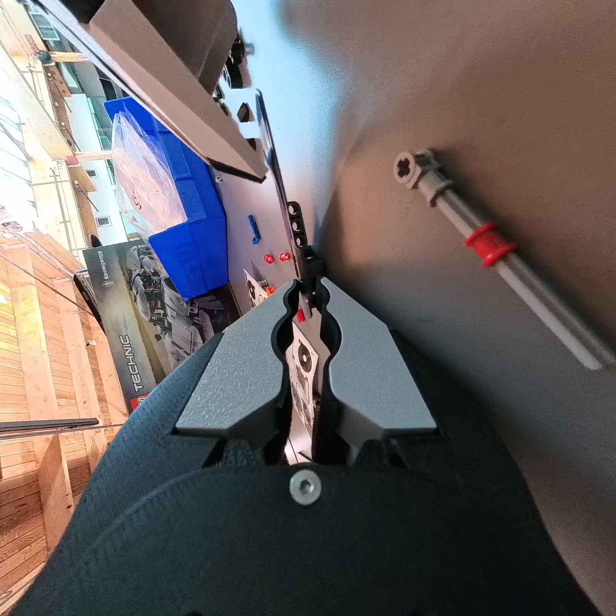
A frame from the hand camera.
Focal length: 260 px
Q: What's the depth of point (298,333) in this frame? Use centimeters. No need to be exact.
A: Maybe 22 cm.
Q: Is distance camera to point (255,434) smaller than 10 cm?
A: Yes
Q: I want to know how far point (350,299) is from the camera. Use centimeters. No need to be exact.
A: Somewhere near 11 cm.
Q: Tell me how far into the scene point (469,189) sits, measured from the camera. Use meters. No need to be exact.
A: Maybe 0.06 m.
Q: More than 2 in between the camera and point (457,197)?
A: Yes
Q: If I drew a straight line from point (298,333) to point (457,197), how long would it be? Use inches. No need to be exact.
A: Roughly 7 in in a straight line.
